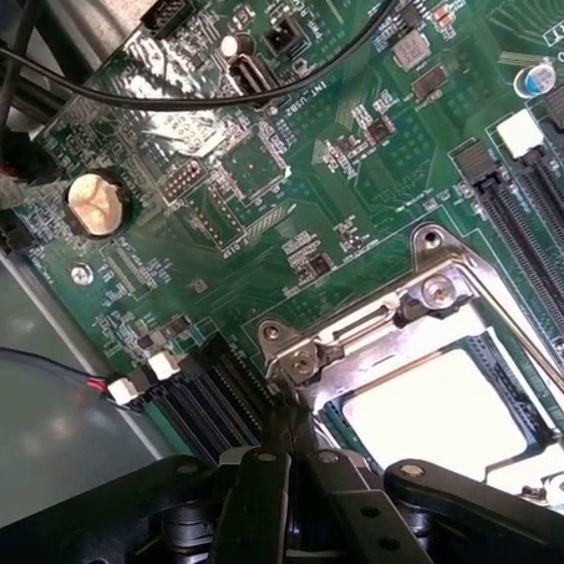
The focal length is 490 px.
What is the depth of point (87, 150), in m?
0.158
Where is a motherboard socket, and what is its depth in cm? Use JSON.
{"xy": [417, 314], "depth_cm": 14.0}
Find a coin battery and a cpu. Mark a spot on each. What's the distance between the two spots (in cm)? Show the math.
Coin battery: pixel (94, 203), depth: about 15.7 cm
Cpu: pixel (435, 412), depth: about 14.5 cm
Difference in the image plane: about 12.3 cm
Depth difference = 15.7 - 14.5 = 1.2 cm
Straight-line distance = sqrt(difference in the image plane^2 + depth difference^2) = sqrt(12.3^2 + 1.2^2) = 12.4 cm
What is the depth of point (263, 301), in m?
0.158
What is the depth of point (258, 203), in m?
0.147
